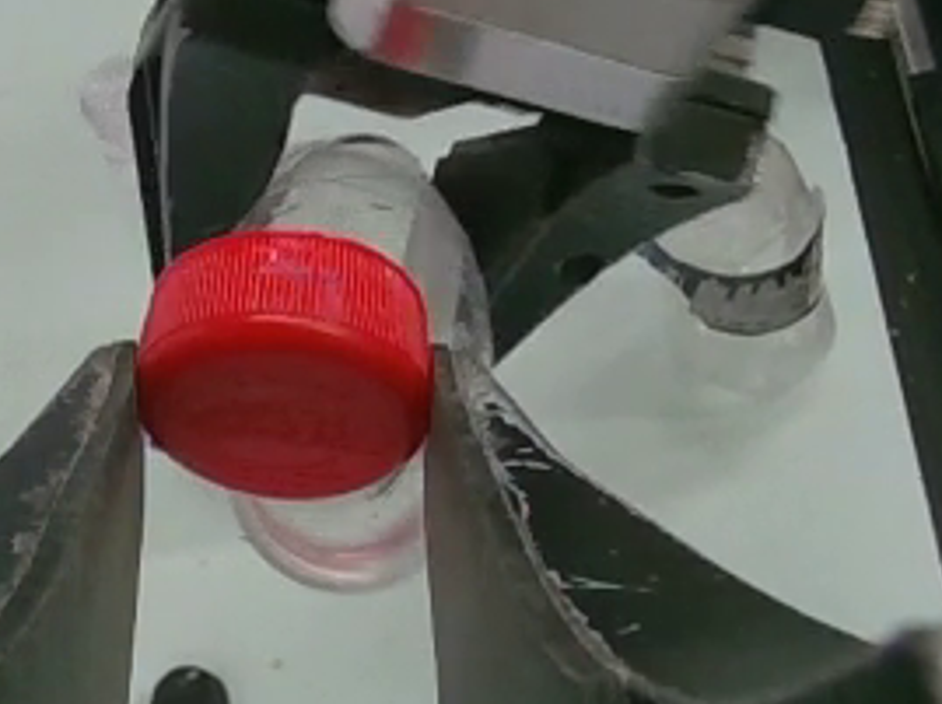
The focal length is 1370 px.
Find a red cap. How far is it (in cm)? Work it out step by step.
Location: (281, 341)
Edges: (138, 366), (432, 366)
Span in pixels = 432 − 138 = 294 px
True span ≈ 3.0 cm
Depth = focal length × true span ÷ span in pixels = 1370 × 3.0 ÷ 294 = 14.0 cm
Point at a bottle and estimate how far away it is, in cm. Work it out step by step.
Location: (758, 323)
Edges: (673, 286), (820, 257)
Span in pixels = √((820 − 673)² + (286 − 257)²) = 150 px
True span ≈ 5.1 cm
Depth = focal length × true span ÷ span in pixels = 1370 × 5.1 ÷ 150 = 46.6 cm
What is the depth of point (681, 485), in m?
0.519
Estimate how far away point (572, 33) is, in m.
0.155
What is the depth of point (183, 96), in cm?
22.1
